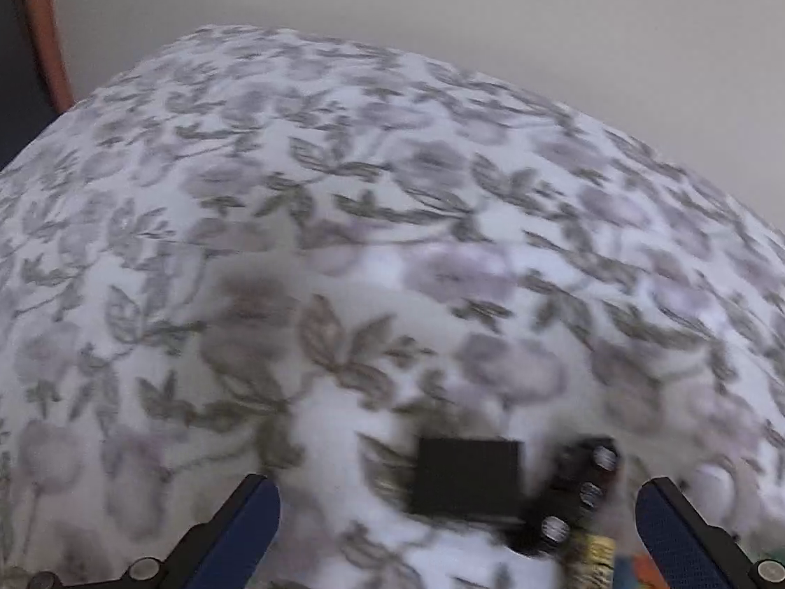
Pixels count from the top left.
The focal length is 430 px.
1. To push the dark toy car off the nearer of the photo's left and right edges, which side of it do I poke, left or right?
Left.
2. I want a half-size crop that excludes the dark toy car. Which half do I discard, right or left?
Right.
